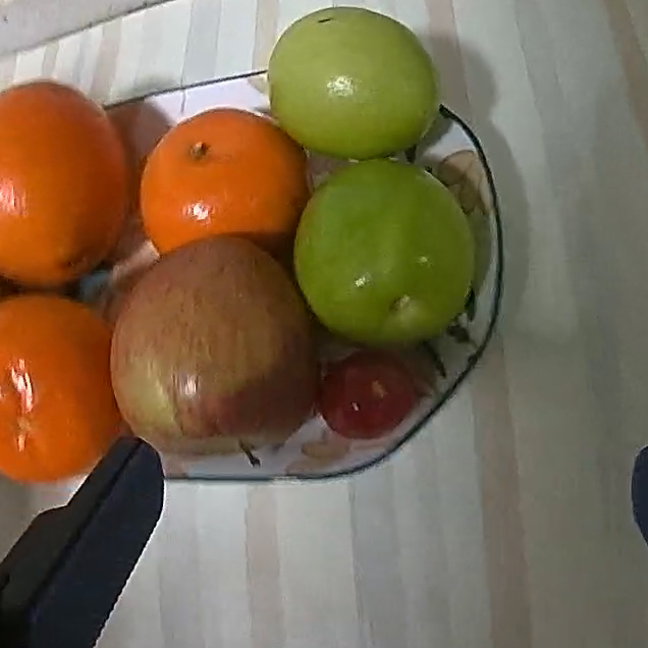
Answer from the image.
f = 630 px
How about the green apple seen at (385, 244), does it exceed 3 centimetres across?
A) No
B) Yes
B

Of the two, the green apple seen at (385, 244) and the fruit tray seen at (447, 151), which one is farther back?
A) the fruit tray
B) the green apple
A

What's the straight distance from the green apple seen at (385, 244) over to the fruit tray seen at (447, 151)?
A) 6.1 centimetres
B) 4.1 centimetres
A

